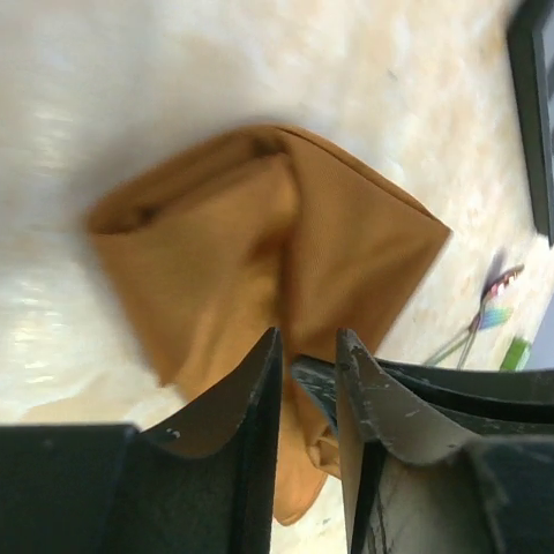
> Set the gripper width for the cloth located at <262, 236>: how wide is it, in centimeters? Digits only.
12.0
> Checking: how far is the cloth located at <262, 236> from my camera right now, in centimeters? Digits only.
18.7
